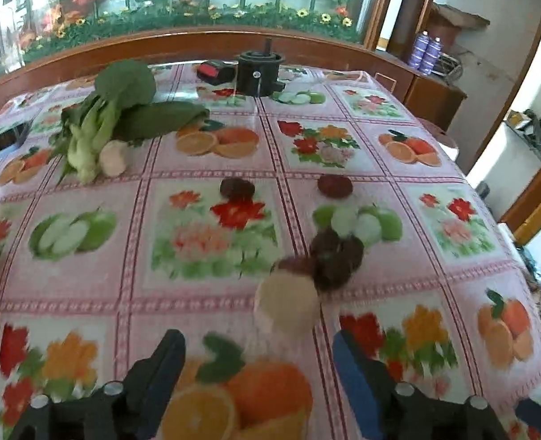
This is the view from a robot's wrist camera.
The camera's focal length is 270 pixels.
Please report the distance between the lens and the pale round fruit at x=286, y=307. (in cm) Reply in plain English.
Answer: 13.7 centimeters from the camera.
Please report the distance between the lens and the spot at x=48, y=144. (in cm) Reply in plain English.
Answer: 25.4 centimeters from the camera.
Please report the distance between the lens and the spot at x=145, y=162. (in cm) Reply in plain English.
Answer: 23.8 centimeters from the camera.
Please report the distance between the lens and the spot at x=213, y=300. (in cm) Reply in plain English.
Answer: 16.2 centimeters from the camera.
